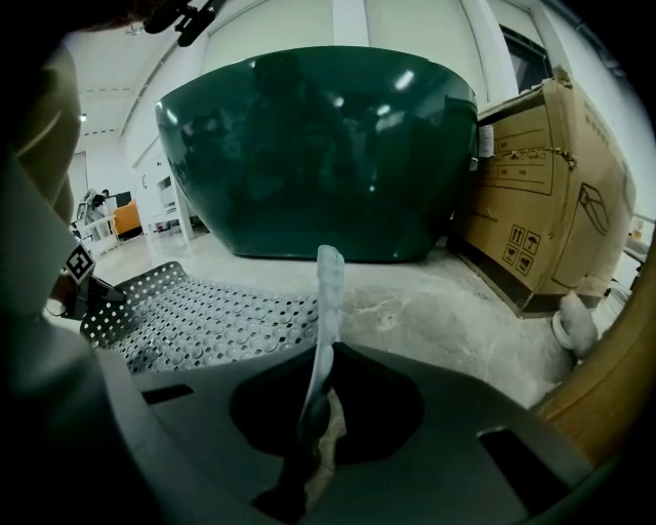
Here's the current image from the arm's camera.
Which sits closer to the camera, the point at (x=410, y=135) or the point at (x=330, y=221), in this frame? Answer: The point at (x=410, y=135).
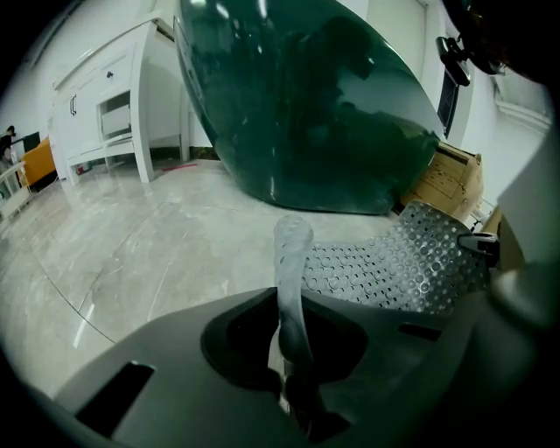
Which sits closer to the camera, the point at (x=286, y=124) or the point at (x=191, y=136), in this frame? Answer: The point at (x=286, y=124).
